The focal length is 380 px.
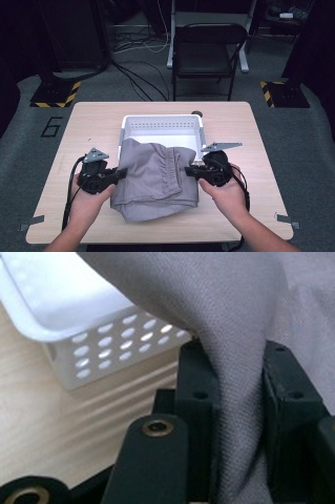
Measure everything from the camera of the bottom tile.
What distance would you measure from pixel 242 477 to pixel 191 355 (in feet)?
0.108

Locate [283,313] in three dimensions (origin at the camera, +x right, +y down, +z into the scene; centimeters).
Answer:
(4.3, -2.4, 13.5)

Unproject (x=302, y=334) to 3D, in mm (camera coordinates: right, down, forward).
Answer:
(54, -17, 144)

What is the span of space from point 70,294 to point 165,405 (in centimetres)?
23.9

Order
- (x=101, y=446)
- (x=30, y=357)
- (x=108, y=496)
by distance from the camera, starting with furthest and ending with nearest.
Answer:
(x=30, y=357) → (x=101, y=446) → (x=108, y=496)

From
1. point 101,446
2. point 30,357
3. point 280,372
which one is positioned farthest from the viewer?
point 30,357

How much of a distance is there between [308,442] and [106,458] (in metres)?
0.192

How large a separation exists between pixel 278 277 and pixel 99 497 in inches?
4.03

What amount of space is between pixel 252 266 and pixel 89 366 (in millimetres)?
150

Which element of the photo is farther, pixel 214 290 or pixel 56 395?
pixel 56 395

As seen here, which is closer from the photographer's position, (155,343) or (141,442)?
(141,442)

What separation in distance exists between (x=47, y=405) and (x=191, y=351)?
7.30 inches

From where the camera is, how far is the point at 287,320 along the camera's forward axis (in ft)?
0.447

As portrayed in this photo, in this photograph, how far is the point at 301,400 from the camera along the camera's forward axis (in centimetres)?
7.6

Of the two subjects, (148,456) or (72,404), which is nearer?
(148,456)

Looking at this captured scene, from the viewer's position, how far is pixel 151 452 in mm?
67

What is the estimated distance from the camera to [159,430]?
7.5cm

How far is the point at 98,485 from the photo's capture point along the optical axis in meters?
0.072

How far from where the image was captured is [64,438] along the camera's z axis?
0.253m

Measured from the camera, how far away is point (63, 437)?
254 mm

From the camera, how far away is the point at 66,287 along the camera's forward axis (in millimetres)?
305

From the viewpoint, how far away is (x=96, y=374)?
0.259 metres

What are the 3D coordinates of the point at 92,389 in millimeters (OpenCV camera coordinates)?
(-51, 8, 269)
